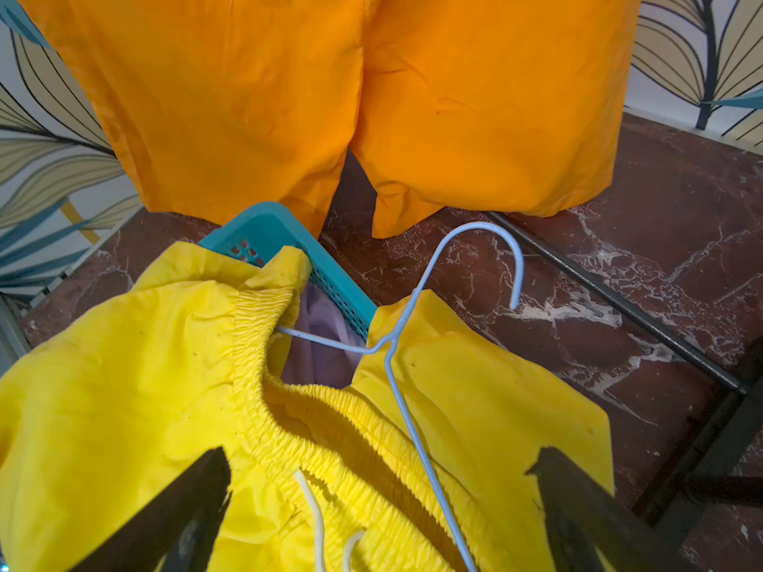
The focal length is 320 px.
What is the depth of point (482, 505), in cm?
17.1
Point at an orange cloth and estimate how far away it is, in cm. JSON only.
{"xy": [223, 88], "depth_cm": 31.5}
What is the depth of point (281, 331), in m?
0.237
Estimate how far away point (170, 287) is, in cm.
27.4
